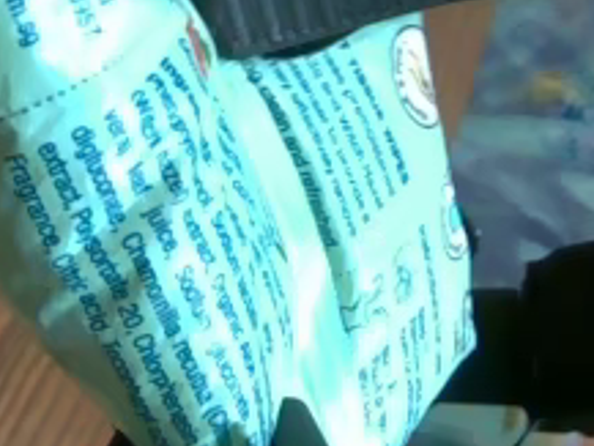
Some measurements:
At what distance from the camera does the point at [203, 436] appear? 70 millimetres
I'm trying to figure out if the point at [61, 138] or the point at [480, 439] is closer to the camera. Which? The point at [61, 138]
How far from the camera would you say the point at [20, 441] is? 276 millimetres
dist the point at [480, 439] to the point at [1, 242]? 430 millimetres
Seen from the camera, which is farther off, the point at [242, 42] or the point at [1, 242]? The point at [242, 42]
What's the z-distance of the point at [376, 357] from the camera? 106 millimetres
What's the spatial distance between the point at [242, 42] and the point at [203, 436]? 38 millimetres
